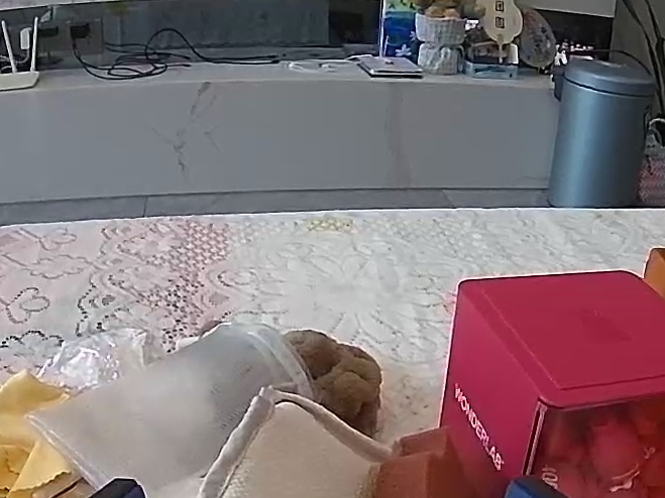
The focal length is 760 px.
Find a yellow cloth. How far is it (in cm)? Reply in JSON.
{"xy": [4, 455], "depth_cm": 37.0}
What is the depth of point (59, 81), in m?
1.763
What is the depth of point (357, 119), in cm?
187.7
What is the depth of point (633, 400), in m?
0.315
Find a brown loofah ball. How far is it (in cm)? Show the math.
Pixel: (346, 377)
Edge pixels: (284, 337), (379, 403)
Span in pixels = sqrt((379 - 284)^2 + (403 - 337)^2) = 116 px
Physical span: about 6.9 cm
Depth = focal length * physical span / span in pixels = 760 * 6.9 / 116 = 45.2 cm
